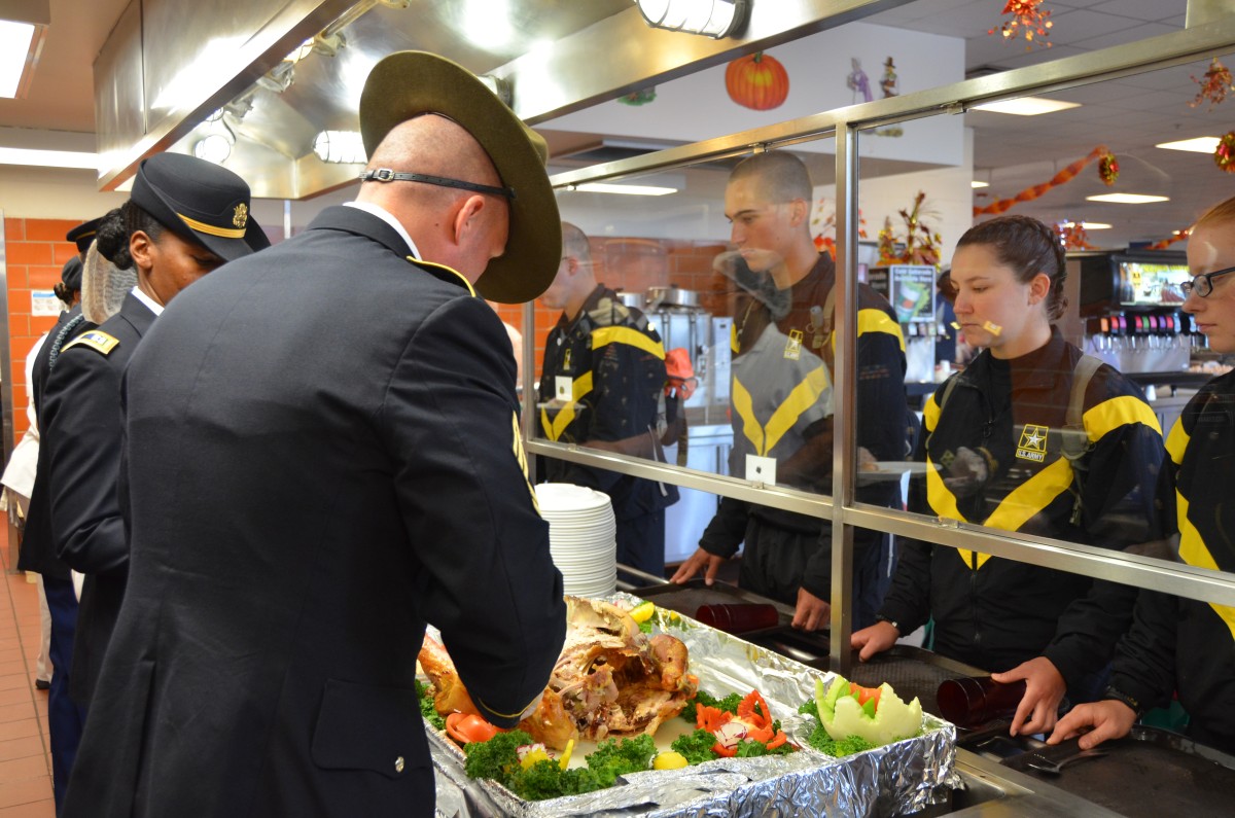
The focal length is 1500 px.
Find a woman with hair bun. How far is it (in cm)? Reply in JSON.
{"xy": [1026, 484], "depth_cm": 233.2}
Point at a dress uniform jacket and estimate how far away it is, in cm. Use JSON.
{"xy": [92, 474], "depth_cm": 255.3}
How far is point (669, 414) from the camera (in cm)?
332.2
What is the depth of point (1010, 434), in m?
2.368
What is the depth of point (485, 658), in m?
1.822
